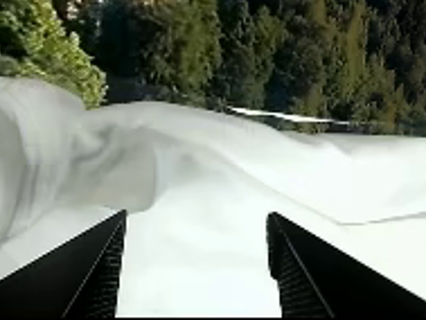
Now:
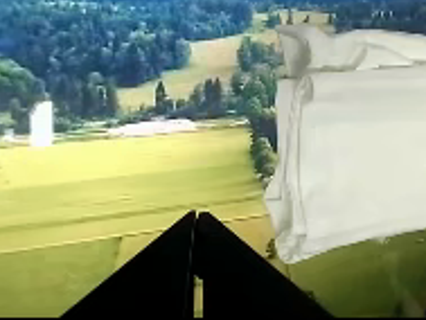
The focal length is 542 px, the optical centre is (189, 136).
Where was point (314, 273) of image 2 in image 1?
out of view
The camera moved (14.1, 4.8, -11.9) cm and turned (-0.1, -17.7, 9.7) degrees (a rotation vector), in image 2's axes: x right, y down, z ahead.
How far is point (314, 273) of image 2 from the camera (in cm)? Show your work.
Match in image 1: out of view, so can't triangulate
Depth by eye ≈ 49.4 cm
